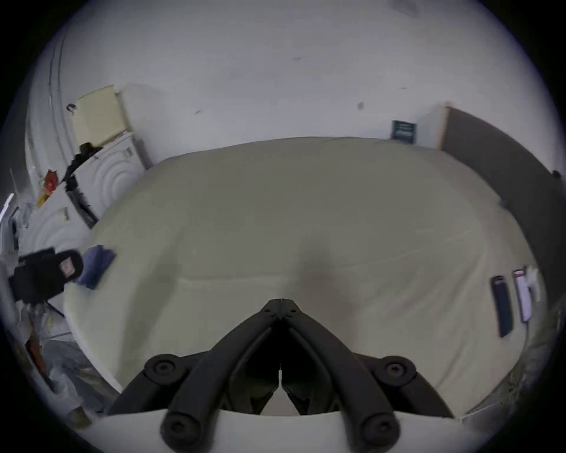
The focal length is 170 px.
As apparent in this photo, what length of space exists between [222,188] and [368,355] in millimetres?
546

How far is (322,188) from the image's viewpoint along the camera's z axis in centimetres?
43.9

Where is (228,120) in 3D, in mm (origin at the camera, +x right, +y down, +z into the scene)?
(-336, -656, 861)

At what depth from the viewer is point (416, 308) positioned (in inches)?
7.54

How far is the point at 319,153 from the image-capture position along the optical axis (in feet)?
2.091

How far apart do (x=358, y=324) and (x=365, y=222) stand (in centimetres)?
21.4

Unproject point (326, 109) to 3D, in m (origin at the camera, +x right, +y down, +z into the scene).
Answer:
(0.243, -0.658, 0.770)

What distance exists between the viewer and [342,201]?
1.277 feet

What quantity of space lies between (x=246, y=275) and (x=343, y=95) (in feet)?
3.249

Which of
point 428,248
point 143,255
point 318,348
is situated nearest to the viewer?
point 318,348

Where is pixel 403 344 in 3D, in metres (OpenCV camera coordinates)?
(0.173, 0.169, 0.159)

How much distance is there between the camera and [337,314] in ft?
0.701

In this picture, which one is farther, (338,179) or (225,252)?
(338,179)

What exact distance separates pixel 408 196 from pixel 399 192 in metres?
0.028

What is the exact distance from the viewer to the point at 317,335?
5.9 cm

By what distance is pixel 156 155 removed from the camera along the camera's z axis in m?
1.043

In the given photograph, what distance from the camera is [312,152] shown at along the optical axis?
25.72 inches

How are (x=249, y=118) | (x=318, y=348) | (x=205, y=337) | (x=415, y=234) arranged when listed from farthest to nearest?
(x=249, y=118)
(x=415, y=234)
(x=205, y=337)
(x=318, y=348)

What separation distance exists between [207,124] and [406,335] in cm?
127.9

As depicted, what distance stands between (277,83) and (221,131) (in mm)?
459

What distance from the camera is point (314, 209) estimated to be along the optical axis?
1.252 feet

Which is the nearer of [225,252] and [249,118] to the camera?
[225,252]

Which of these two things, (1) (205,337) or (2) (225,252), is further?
(2) (225,252)
